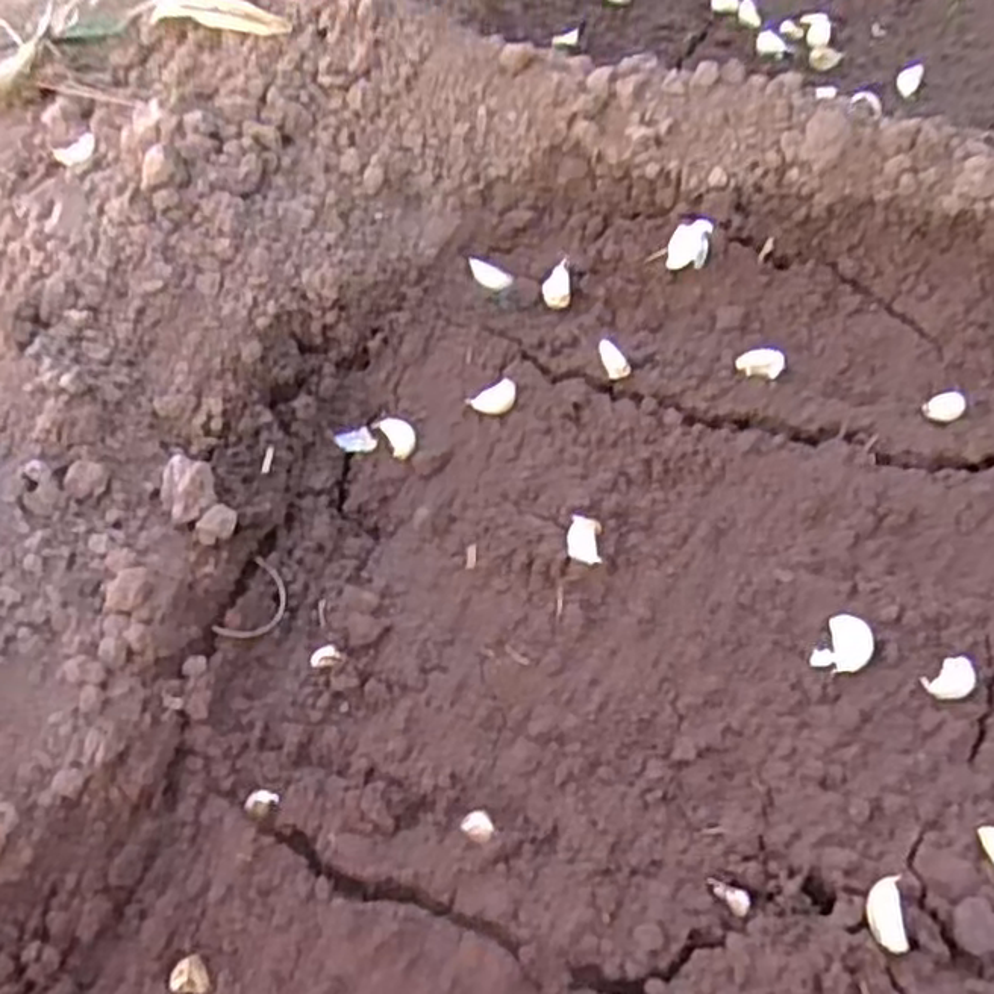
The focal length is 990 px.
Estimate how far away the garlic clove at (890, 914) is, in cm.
49.1
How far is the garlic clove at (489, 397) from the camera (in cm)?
70.1
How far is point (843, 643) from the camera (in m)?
0.58
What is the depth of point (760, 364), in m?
0.71
